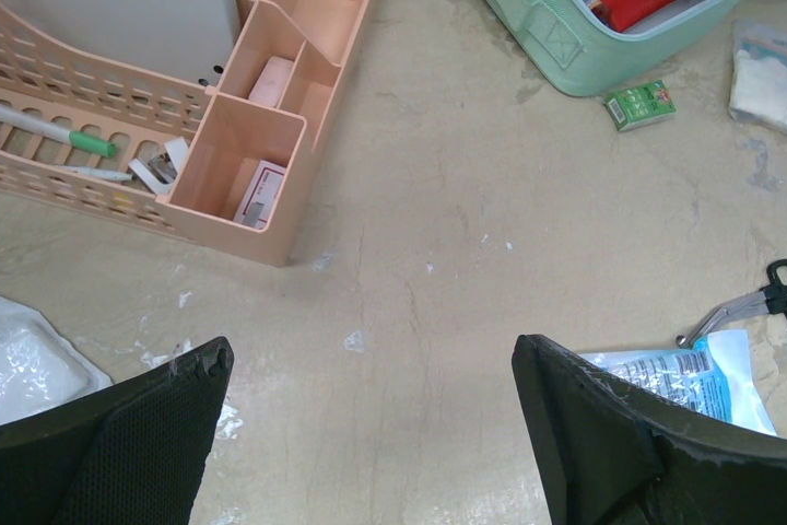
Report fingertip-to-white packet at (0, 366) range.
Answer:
approximately 32.1 centimetres
